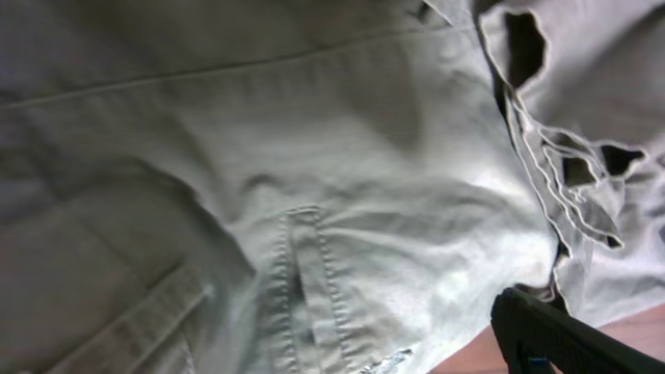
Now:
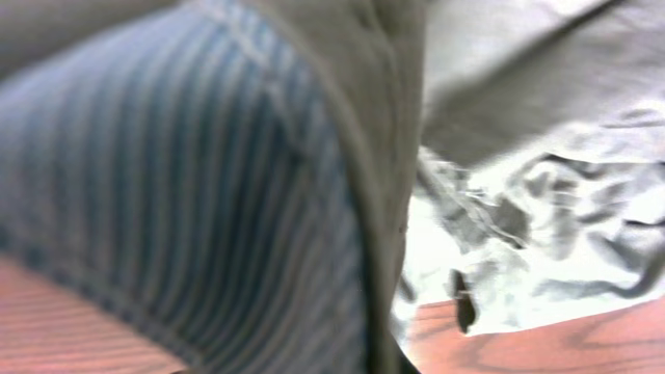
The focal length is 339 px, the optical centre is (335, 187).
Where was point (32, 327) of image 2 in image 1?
out of view
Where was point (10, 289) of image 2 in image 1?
out of view
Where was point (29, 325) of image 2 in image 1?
out of view
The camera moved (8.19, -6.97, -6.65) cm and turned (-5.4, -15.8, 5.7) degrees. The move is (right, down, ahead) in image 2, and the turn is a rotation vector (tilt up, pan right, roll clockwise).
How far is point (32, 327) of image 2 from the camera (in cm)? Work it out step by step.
Same point in image 1: out of view, so can't triangulate
Depth by eye ≈ 20.4 cm
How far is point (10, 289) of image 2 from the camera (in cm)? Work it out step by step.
Same point in image 1: out of view, so can't triangulate
Depth by eye ≈ 19.4 cm
